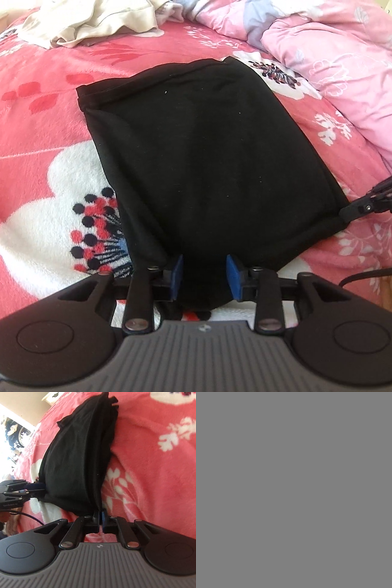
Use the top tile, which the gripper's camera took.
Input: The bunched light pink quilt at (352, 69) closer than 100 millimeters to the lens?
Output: No
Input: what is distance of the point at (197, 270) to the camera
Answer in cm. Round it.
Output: The point at (197, 270) sits about 14 centimeters away.
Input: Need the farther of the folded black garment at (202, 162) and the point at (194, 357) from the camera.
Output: I'd go with the folded black garment at (202, 162).
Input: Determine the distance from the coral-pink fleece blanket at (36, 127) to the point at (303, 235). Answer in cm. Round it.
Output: It comes to 30 centimeters.
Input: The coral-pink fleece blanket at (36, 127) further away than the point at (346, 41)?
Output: No
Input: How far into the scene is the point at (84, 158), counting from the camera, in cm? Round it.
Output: I'd estimate 19 centimeters.
